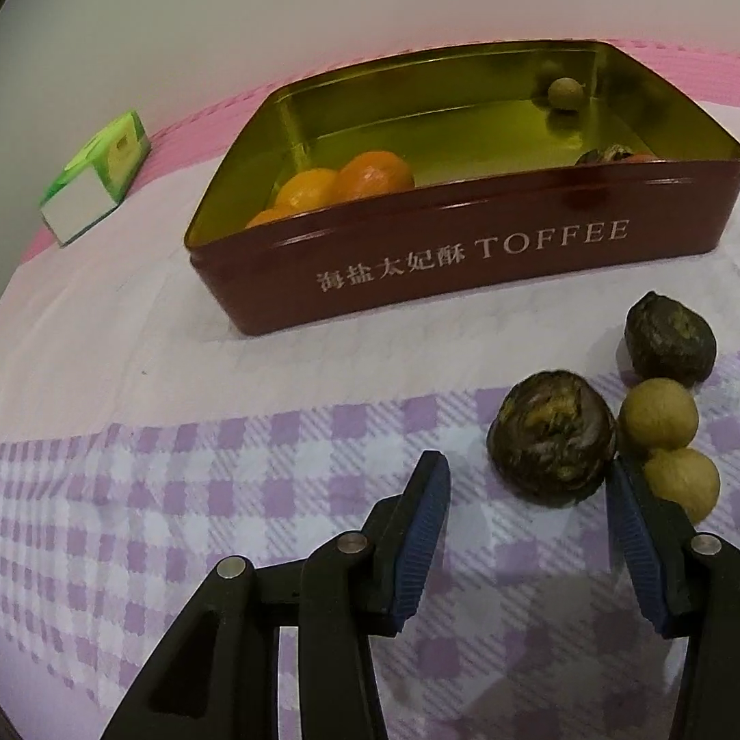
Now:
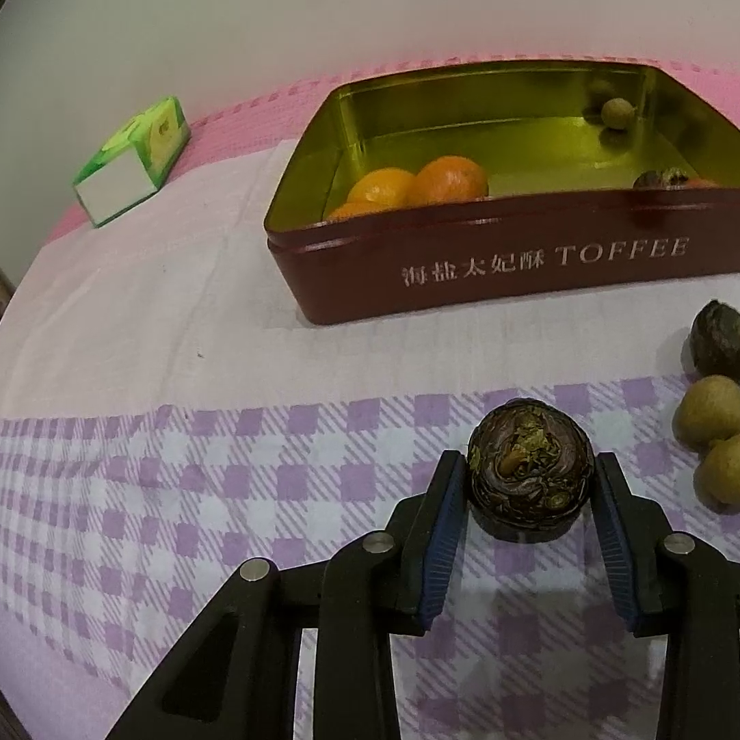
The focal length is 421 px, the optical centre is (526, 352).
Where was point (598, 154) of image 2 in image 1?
[544, 138]
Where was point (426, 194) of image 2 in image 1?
[346, 193]
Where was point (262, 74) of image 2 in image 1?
[219, 81]
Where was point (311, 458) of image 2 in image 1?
[237, 474]
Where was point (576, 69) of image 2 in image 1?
[522, 50]
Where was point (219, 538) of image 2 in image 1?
[162, 554]
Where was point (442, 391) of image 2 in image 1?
[359, 400]
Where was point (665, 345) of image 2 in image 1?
[603, 341]
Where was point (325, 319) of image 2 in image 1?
[255, 329]
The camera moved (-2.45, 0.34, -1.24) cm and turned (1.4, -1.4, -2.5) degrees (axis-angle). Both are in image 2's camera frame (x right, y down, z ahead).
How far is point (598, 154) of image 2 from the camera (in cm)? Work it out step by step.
Same point in image 1: (544, 138)
Lens distortion: too large to triangulate
Depth ≈ 25.4 cm
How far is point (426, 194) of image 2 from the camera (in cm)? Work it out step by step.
Same point in image 1: (346, 193)
Lens distortion: too large to triangulate
Depth ≈ 16.8 cm
